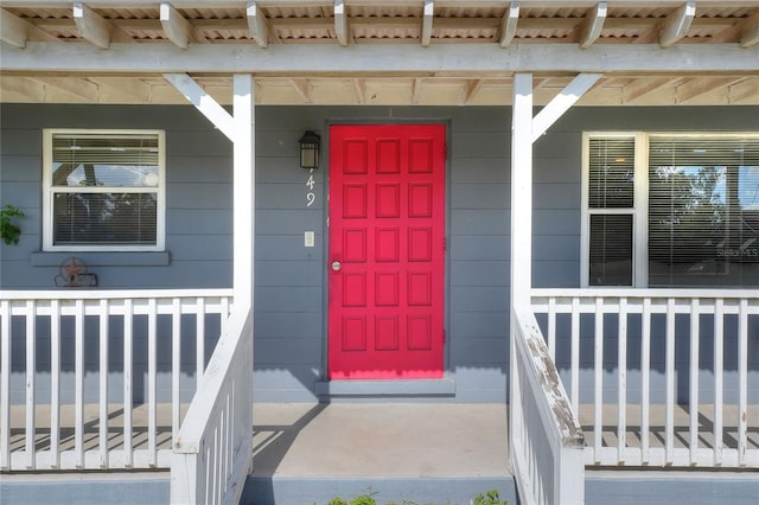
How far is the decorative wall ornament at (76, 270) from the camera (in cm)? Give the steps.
Opposite edges: (54, 278), (98, 278)
Real size ≈ 32.8 cm
Size in the image = 98 - 54 = 44 px
Focal length ≈ 560 px
Depth = focal length · real size / size in the image = 560 · 32.8 / 44 = 417.5 cm
